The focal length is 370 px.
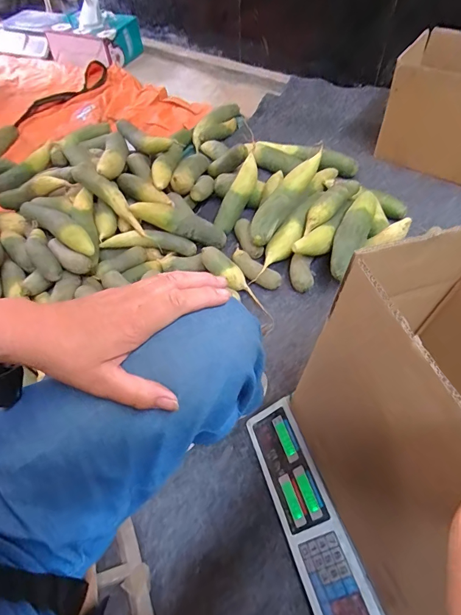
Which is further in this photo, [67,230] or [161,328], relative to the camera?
[67,230]

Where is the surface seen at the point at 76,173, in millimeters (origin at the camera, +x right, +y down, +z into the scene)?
(-389, -338, 941)

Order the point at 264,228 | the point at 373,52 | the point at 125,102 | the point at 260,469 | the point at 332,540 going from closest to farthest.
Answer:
1. the point at 332,540
2. the point at 260,469
3. the point at 264,228
4. the point at 373,52
5. the point at 125,102

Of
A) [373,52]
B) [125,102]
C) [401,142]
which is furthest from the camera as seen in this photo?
[125,102]

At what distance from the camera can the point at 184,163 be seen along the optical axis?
3.484 feet

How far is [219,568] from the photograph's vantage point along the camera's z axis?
59.2 centimetres

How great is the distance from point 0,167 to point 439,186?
54.06 inches

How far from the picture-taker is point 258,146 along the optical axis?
1.170 meters

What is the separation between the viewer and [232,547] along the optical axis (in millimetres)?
604

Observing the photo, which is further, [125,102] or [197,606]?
[125,102]

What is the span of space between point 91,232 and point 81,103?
0.965m

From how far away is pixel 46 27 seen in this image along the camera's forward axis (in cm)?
193.4

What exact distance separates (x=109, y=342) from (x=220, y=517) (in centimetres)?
49.4

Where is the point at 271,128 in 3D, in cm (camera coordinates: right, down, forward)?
(15.0, -64.8, 135.8)

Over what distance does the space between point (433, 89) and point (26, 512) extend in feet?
4.253

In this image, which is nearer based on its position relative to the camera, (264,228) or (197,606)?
(197,606)

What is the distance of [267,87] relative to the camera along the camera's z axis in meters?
1.594

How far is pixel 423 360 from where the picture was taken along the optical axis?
0.920 ft

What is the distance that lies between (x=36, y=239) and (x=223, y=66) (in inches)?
52.44

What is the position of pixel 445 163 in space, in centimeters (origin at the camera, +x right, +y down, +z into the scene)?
(67.9, -45.6, 118.9)

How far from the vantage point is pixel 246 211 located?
1.047 metres

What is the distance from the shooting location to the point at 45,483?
0.290 m
